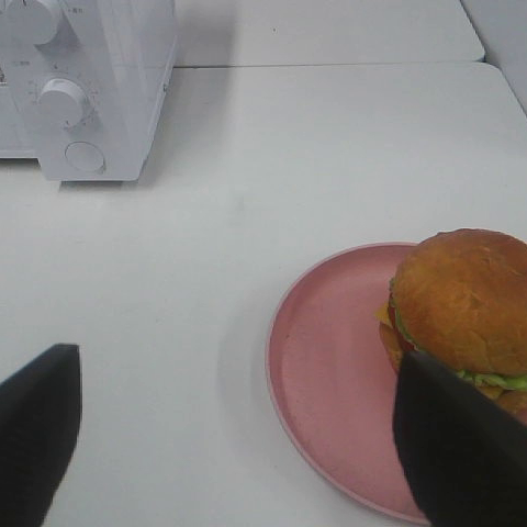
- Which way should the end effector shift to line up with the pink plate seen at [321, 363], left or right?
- right
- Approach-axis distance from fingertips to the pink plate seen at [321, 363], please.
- 0.234 meters
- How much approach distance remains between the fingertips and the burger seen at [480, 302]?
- 0.170 meters
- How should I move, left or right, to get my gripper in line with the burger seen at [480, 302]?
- right
